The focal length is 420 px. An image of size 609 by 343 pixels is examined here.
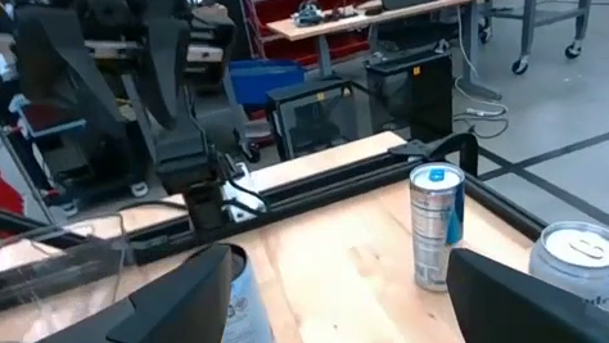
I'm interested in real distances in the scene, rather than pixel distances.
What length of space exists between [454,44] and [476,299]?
392.2 cm

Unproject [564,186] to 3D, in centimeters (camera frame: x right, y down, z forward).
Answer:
(130.1, 7.8, 206.5)

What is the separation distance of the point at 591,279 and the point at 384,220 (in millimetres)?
315

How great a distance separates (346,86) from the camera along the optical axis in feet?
8.421

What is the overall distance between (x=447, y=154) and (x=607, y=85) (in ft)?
10.300

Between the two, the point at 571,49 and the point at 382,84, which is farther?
the point at 571,49

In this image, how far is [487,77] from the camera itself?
3.668m

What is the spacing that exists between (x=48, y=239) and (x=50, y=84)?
37.7cm

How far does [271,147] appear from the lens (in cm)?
298.6

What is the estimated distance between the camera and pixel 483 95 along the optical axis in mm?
3288

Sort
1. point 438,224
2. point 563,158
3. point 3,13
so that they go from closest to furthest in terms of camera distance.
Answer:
point 3,13 → point 438,224 → point 563,158

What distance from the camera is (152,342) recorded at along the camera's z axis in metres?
0.060

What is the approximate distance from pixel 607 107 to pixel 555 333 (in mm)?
3352

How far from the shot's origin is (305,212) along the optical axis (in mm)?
652

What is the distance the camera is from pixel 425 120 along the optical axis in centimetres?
278.1

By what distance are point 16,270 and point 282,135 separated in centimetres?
197.0

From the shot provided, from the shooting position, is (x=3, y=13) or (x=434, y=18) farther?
(x=434, y=18)

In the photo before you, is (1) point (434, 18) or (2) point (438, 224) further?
(1) point (434, 18)

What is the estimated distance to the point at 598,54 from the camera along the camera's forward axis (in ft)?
12.071

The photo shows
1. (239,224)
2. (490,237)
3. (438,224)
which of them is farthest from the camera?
(239,224)

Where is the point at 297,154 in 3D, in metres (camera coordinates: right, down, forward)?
(-0.044, -0.102, 2.605)

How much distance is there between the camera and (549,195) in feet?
6.611

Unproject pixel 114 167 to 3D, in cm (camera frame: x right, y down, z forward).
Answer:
(-126.3, -2.4, 276.2)
